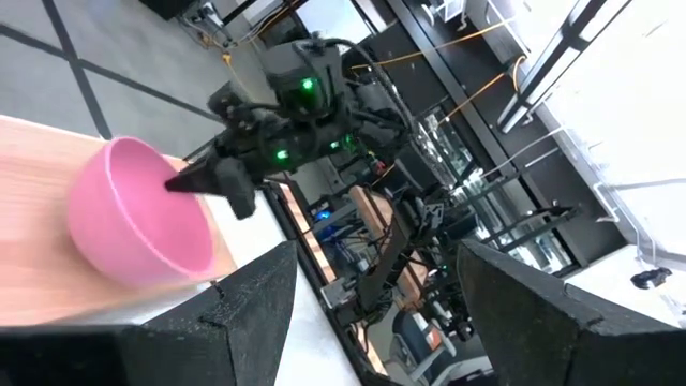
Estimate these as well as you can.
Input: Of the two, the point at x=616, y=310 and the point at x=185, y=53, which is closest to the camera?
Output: the point at x=616, y=310
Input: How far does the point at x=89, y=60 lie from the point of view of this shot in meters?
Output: 1.67 m
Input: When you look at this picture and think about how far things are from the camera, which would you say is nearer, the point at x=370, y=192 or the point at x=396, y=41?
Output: the point at x=370, y=192
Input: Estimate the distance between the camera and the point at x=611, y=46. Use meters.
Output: 2.74 m
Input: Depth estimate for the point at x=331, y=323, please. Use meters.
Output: 0.79 m
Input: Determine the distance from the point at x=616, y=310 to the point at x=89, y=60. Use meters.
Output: 2.17 m
